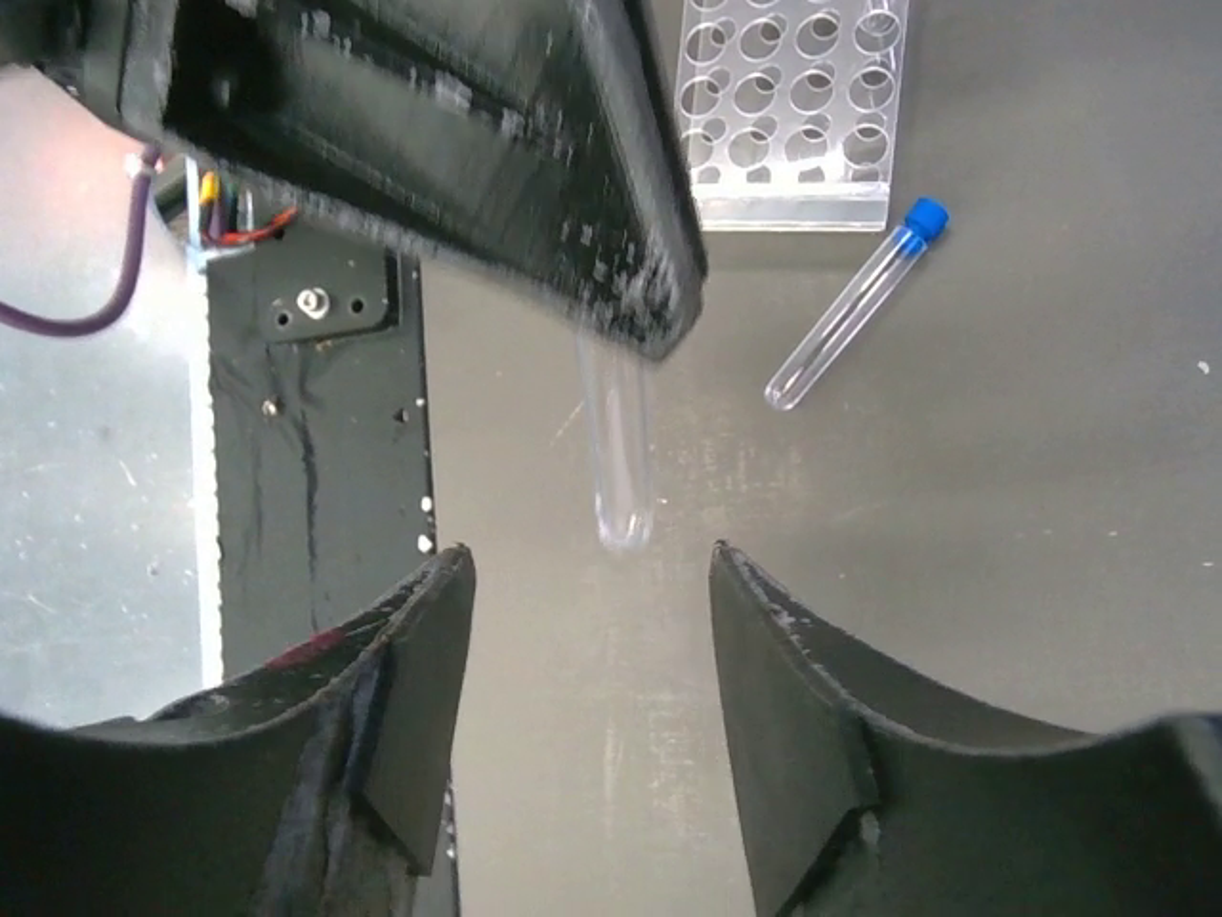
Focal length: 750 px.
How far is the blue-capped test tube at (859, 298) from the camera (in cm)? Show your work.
Physical span ≈ 8.9 cm
Edges: (771, 405), (939, 204)
Span in pixels = √((939 − 771)² + (405 − 204)²) = 262 px
Depth = focal length × physical span ÷ span in pixels = 750 × 8.9 ÷ 262 = 25.5 cm
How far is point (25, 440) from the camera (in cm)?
39.4
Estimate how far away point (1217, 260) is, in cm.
23.8
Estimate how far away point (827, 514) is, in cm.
27.4
